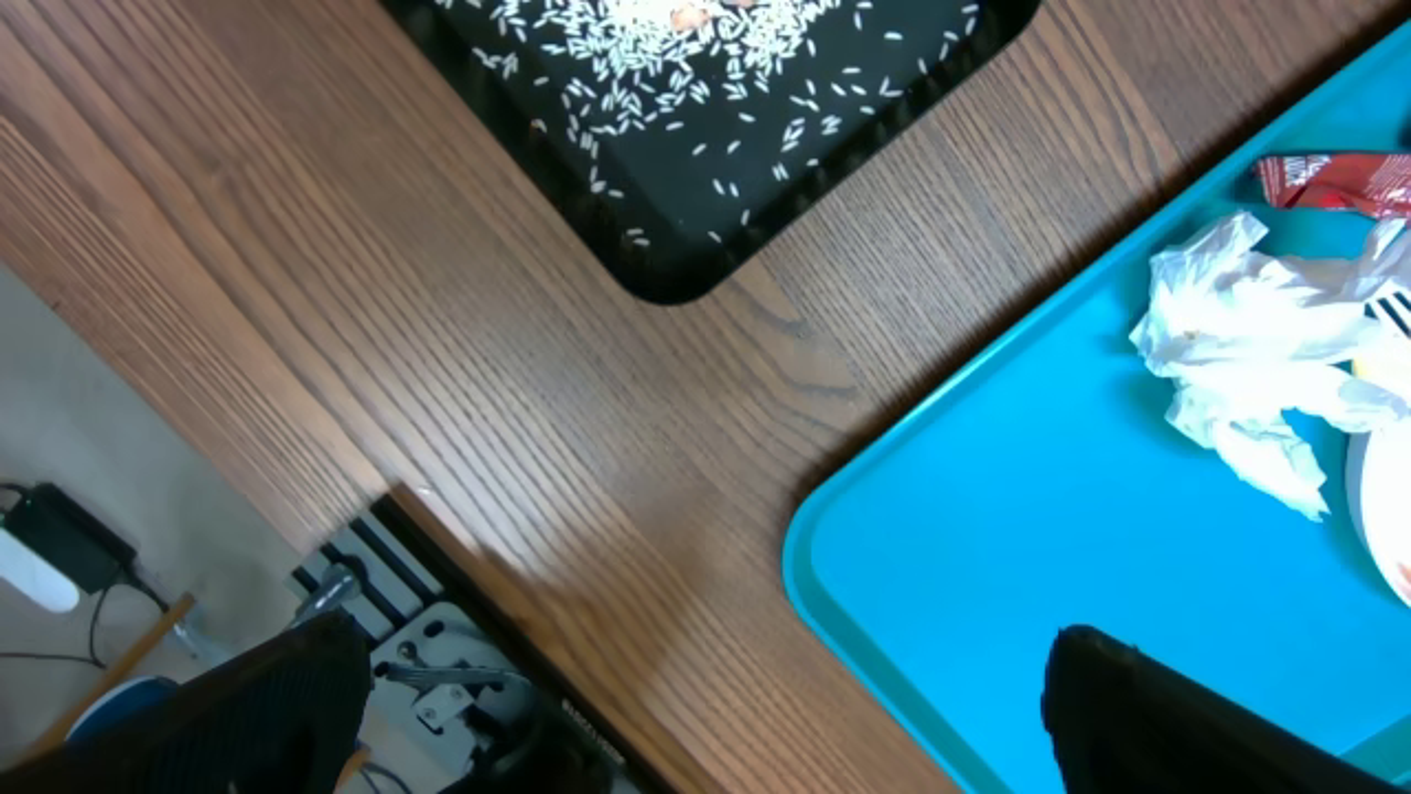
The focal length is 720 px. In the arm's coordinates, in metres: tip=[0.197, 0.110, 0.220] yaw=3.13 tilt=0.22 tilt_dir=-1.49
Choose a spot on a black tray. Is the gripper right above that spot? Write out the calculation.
Black tray: pixel (664, 223)
Going straight down, the gripper lands at: (716, 352)
Offset right in the image ≈ -0.023 m
Offset up in the image ≈ 0.055 m
Image right, in the arm's axes = (cos(yaw), sin(yaw)) = (cos(3.13), sin(3.13)) = (-1.000, 0.012)
Image up, in the arm's axes = (-sin(yaw), cos(yaw)) = (-0.012, -1.000)
Move = offset right × image right + offset up × image up = -0.023 × (-1.000, 0.012) + 0.055 × (-0.012, -1.000) = (0.022, -0.055) m
Target = tip + move = (0.197, 0.110) + (0.022, -0.055) = (0.219, 0.055) m
Length of the move = √(0.022² + (-0.055)²) = 0.059 m
Lined up (within 0.02 m)? 0.059 ≥ 0.02, so no
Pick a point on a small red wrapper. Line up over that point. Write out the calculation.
Small red wrapper: pixel (1359, 184)
Going straight down, the gripper lands at: (716, 352)
Offset right in the image ≈ 0.251 m
Offset up in the image ≈ 0.075 m
Image right, in the arm's axes = (cos(yaw), sin(yaw)) = (cos(3.13), sin(3.13)) = (-1.000, 0.012)
Image up, in the arm's axes = (-sin(yaw), cos(yaw)) = (-0.012, -1.000)
Move = offset right × image right + offset up × image up = 0.251 × (-1.000, 0.012) + 0.075 × (-0.012, -1.000) = (-0.252, -0.072) m
Target = tip + move = (0.197, 0.110) + (-0.252, -0.072) = (-0.055, 0.038) m
Length of the move = √((-0.252)² + (-0.072)²) = 0.262 m
Lined up before the move (within 0.02 m)? 0.262 ≥ 0.02, so no
